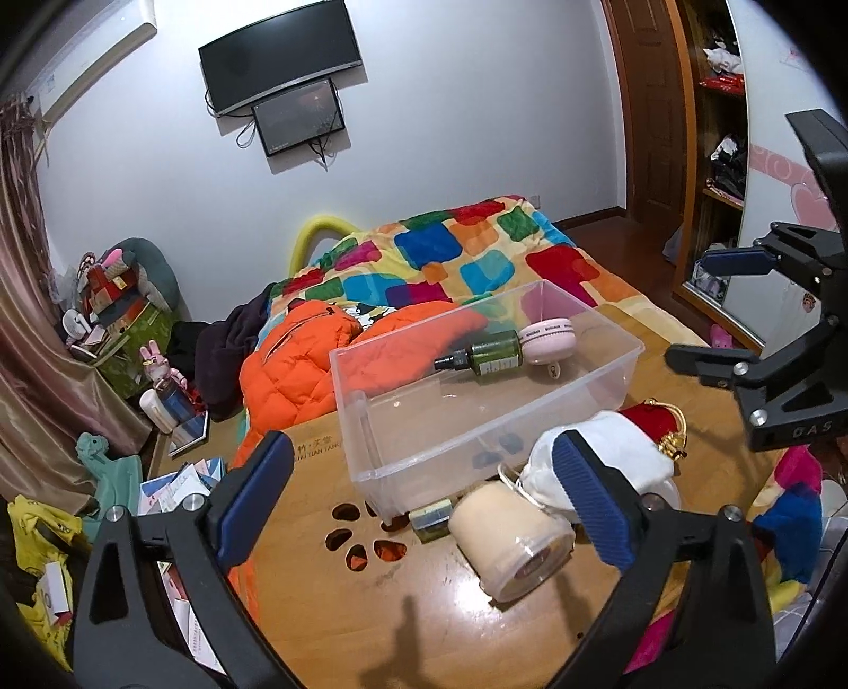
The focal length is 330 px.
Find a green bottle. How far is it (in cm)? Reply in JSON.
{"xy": [491, 356], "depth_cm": 33.4}
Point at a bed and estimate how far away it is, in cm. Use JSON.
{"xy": [477, 255], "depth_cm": 81.9}
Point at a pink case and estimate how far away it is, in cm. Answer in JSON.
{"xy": [546, 342], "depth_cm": 30.3}
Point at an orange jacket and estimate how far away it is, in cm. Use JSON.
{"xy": [297, 361], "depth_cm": 44.4}
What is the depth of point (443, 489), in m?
0.238
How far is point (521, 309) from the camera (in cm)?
36.9
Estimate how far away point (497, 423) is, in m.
0.213
